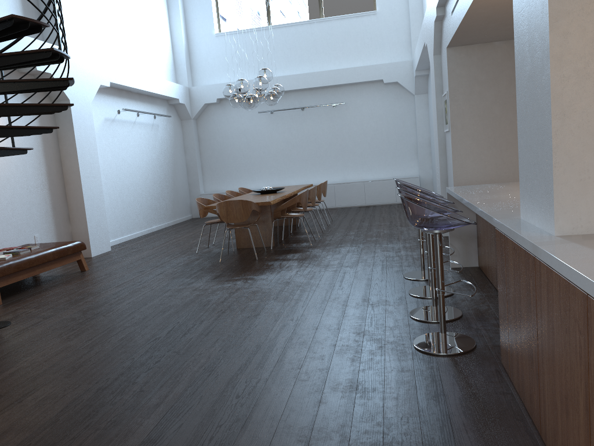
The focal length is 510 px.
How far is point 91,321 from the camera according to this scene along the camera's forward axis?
469 cm

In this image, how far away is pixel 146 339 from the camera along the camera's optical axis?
13.3 ft

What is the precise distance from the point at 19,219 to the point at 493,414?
694cm

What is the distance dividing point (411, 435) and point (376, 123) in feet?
36.2

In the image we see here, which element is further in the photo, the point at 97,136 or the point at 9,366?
the point at 97,136

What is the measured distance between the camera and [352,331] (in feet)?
12.4

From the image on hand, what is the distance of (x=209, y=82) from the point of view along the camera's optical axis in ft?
43.7

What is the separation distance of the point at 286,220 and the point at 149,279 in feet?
14.2

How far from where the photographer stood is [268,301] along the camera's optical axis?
4839mm

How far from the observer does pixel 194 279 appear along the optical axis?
6.06 m

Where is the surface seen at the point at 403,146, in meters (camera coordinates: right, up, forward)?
(2.63, 1.90, 12.70)

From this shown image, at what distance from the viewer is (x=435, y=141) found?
7696 millimetres

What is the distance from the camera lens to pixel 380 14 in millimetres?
12370

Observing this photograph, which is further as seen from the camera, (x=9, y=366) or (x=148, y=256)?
(x=148, y=256)

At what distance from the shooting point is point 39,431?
2.71 meters

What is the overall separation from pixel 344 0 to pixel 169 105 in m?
5.07

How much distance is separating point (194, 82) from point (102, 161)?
186 inches

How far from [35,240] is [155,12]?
6975 mm

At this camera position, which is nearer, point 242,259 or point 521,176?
point 521,176

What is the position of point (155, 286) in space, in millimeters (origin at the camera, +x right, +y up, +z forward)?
(-1615, -726, 5880)

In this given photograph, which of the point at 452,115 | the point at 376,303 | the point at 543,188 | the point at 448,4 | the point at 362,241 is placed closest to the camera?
the point at 543,188

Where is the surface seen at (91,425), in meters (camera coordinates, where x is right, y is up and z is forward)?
(-1.09, -1.07, 2.72)

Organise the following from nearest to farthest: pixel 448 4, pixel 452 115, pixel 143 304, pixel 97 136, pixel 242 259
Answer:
pixel 143 304 → pixel 448 4 → pixel 452 115 → pixel 242 259 → pixel 97 136
